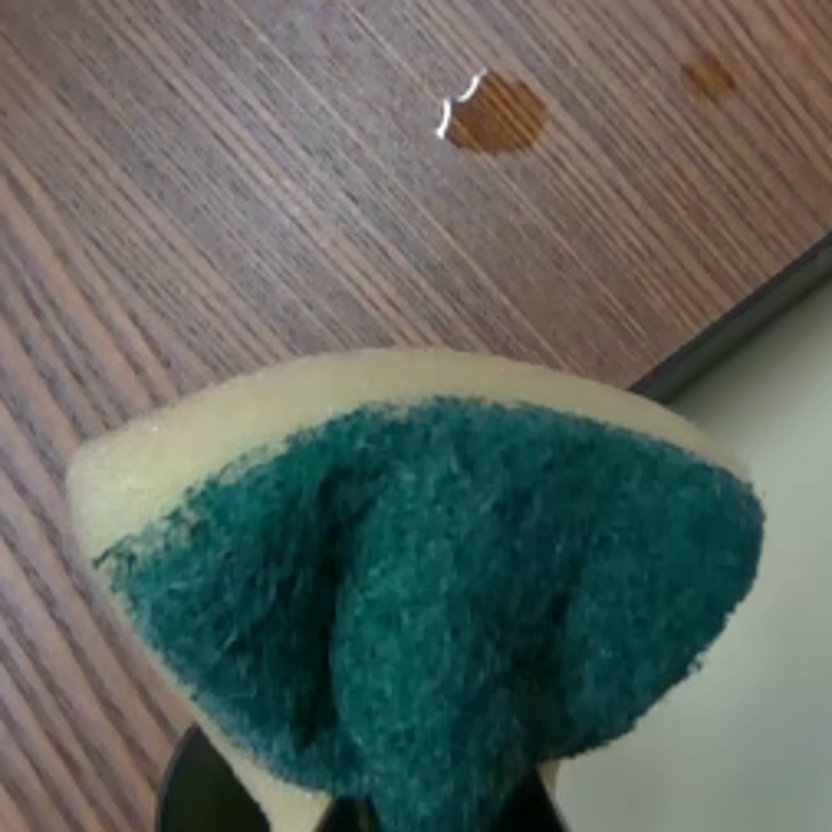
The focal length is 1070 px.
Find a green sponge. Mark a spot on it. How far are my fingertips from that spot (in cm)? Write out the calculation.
Where the fingertips would meet: pixel (438, 825), depth ≈ 9.5 cm
Green sponge: pixel (429, 593), depth ≈ 8.0 cm
Ahead = object depth − fingertip depth = 8.0 − 9.5 = -1.5 cm
Right of the fingertips ≈ -0.1 cm
Down from the fingertips ≈ -2.3 cm
Straight-line distance = √(ahead² + right² + down²) = √((-1.5)² + (-0.1)² + (-2.3)²) = 2.7 cm
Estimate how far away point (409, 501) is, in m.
0.080
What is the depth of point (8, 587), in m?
0.203
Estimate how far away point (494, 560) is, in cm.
8.1
